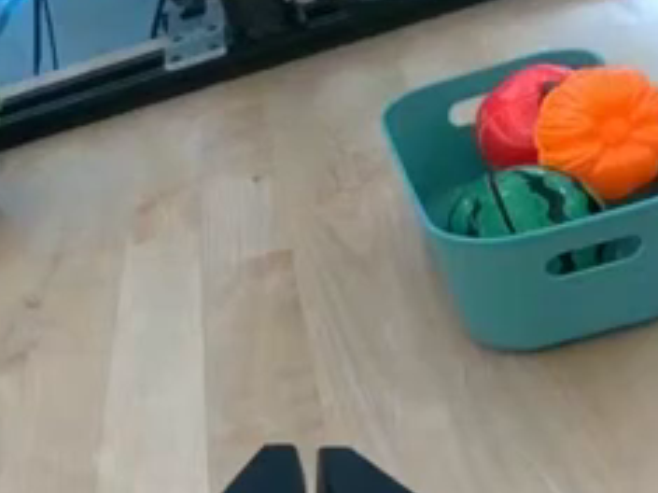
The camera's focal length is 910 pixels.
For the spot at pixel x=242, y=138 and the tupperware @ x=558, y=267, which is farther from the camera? The spot at pixel x=242, y=138.
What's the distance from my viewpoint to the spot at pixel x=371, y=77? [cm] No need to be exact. 65 cm.
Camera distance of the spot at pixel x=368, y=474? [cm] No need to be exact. 10 cm.
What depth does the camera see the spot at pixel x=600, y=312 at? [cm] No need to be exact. 33 cm.
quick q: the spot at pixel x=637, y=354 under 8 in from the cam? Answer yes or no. No.
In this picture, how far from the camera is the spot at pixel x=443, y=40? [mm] 671 mm.
